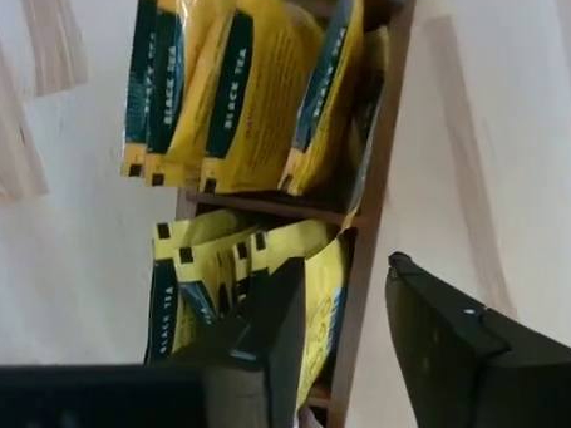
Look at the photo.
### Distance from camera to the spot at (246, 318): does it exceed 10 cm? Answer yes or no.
No.

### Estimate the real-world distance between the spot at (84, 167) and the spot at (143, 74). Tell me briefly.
11.7 cm

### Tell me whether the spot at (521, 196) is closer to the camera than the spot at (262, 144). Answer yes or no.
No.

